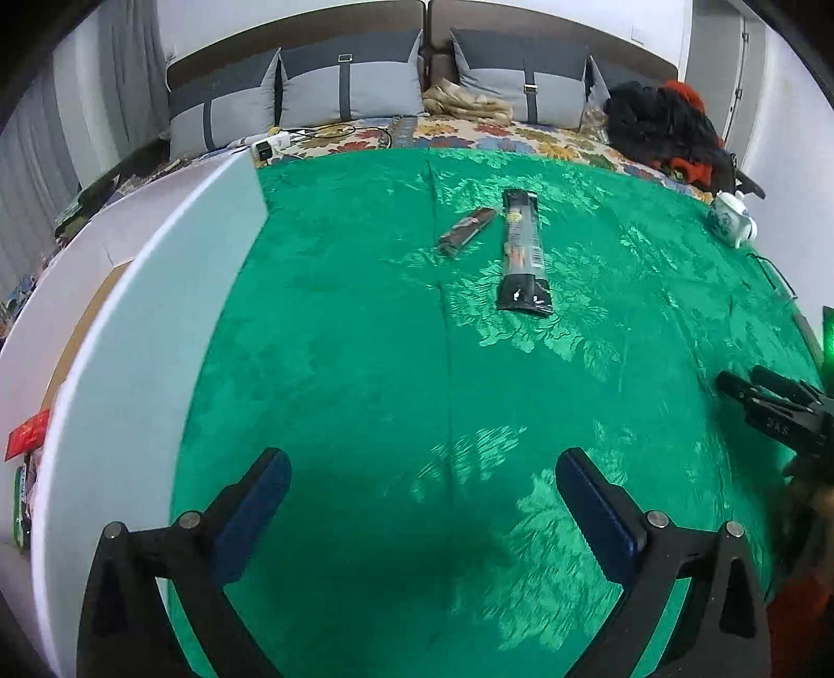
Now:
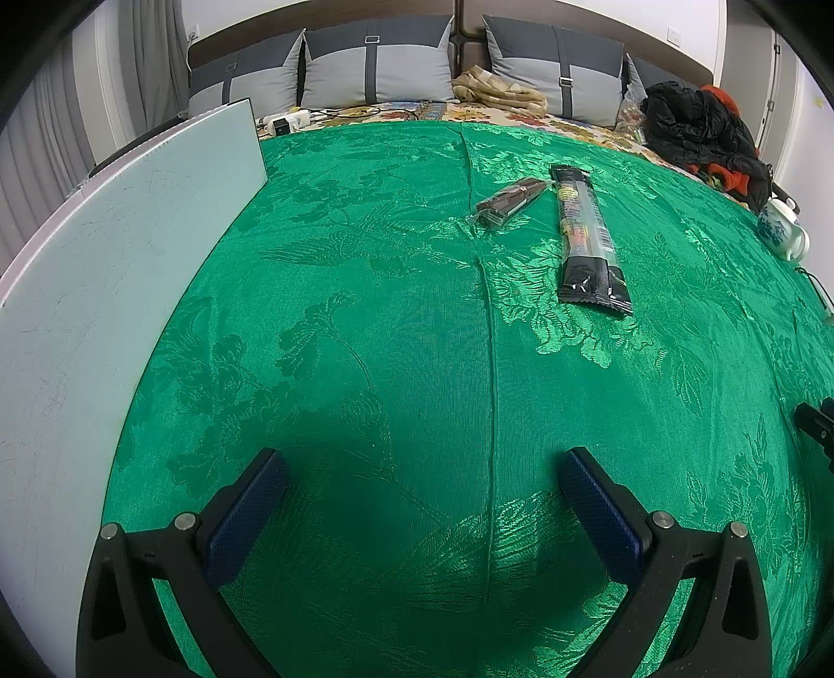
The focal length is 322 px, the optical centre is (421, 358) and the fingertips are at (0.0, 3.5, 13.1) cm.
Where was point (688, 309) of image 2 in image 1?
[608, 304]
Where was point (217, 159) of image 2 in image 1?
[231, 206]
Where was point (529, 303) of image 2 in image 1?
[475, 312]
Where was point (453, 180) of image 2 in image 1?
[421, 213]
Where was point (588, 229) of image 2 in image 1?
[524, 250]
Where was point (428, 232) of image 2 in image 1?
[403, 262]
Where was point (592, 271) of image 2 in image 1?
[523, 285]
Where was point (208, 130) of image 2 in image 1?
[221, 182]
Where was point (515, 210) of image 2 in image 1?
[468, 239]
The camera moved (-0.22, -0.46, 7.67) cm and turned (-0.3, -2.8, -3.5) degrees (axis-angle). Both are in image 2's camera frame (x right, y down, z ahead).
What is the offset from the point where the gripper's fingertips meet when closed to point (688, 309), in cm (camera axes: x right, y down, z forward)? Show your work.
In image 1: (608, 304)
Lens distortion: too large to triangulate
Depth by eye ≈ 16.1 cm
Right of the camera ≈ 18.2 cm
Down from the camera ≈ -3.4 cm
From the fingertips = (right, down, depth) − fingertips = (18.2, -3.4, 16.1) − (0.0, 3.5, 13.1) = (18.2, -6.9, 3.0) cm
If I closed now, would that point be between the fingertips? no
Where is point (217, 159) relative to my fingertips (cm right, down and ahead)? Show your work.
In image 1: (231, 206)
Lens distortion: too large to triangulate
Depth by eye ≈ 18.1 cm
Right of the camera ≈ -16.3 cm
Down from the camera ≈ -15.9 cm
From the fingertips = (right, down, depth) − fingertips = (-16.3, -15.9, 18.1) − (0.0, 3.5, 13.1) = (-16.3, -19.4, 5.0) cm
If I closed now, would that point be between the fingertips? no
